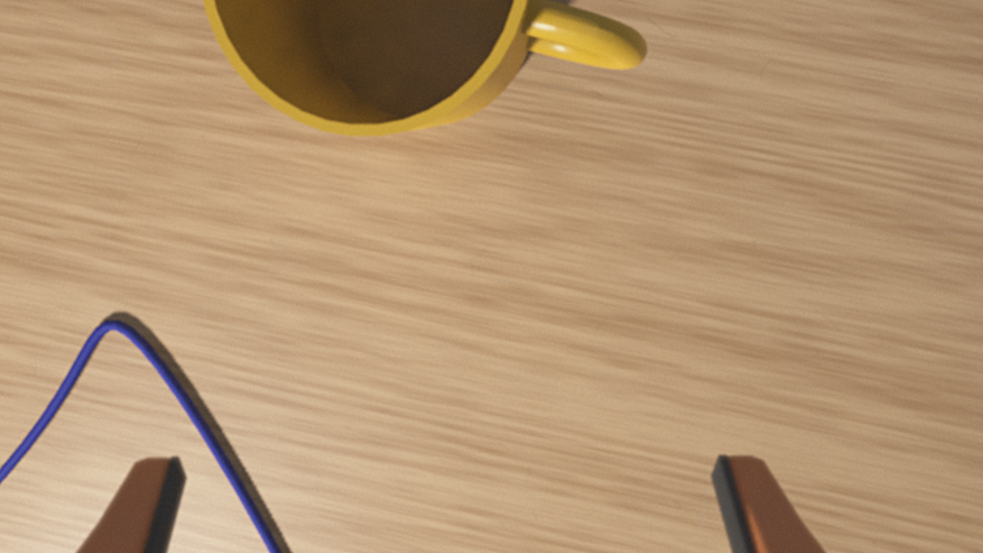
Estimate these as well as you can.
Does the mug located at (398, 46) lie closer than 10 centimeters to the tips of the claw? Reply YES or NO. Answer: NO
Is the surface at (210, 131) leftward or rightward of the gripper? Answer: Left, judging by the image.
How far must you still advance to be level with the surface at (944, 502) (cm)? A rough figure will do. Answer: About 12 centimeters.
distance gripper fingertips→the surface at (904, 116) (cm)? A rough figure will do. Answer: Distance is 27 centimeters.
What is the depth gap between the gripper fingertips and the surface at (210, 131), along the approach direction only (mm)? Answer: 228 millimeters along the approach axis.
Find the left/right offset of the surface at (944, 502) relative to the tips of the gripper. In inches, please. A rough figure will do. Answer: Estimate: 8 inches right.
